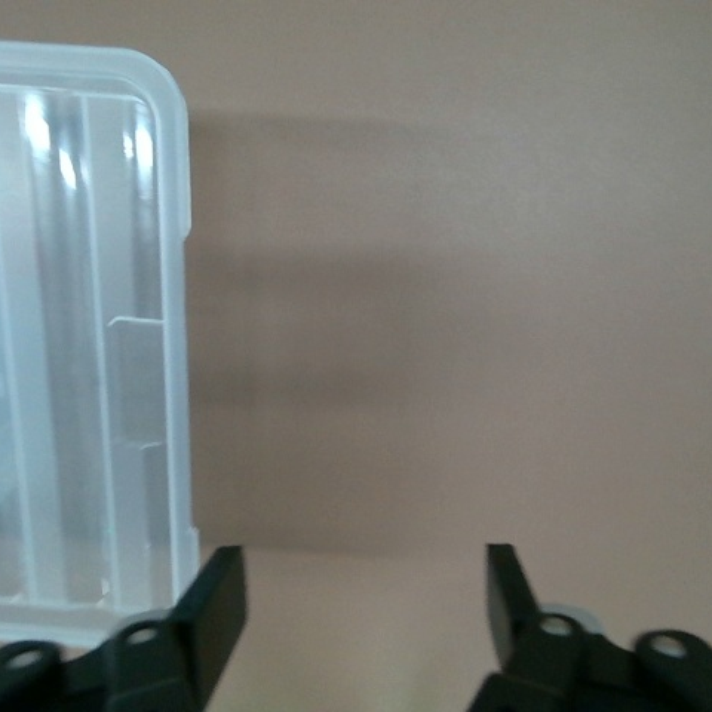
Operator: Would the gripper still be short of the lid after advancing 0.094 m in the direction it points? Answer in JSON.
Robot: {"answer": true}
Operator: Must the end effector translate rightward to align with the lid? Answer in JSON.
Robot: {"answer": false}
